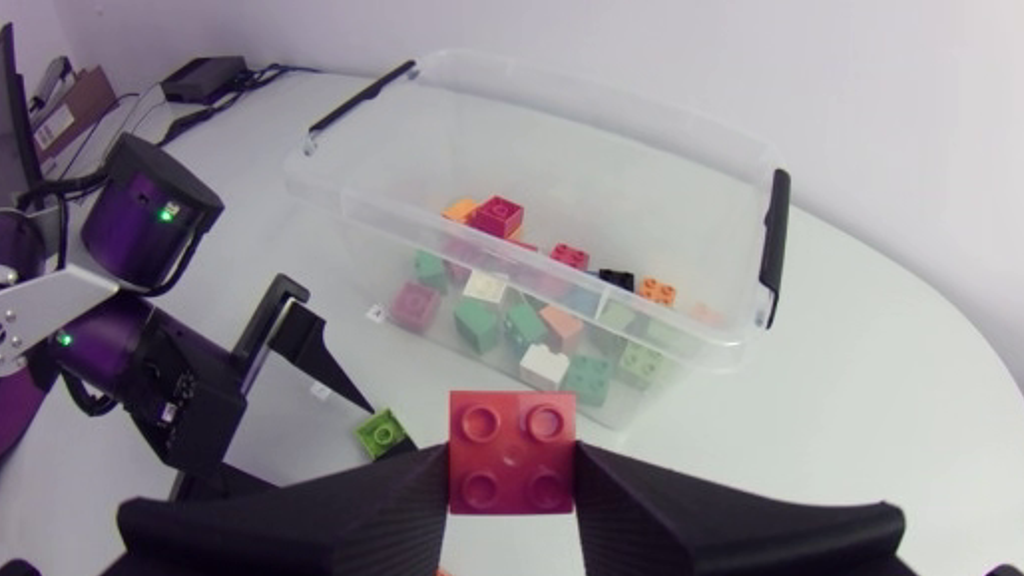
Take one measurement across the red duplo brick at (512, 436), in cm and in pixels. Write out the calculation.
Actual size ≈ 3.1 cm
Edges: (512, 391), (512, 515)
Size in the image = 515 - 391 = 124 px
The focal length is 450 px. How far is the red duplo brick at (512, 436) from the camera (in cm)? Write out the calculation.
Distance from the camera = focal length × actual size / size in the image = 450 × 3.1 / 124 = 11.2 cm
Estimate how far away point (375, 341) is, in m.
0.376
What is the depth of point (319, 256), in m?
0.428
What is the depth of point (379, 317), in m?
0.389
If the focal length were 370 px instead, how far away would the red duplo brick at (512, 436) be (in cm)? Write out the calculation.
Distance from the camera = focal length × actual size / size in the image = 370 × 3.1 / 124 = 9.2 cm
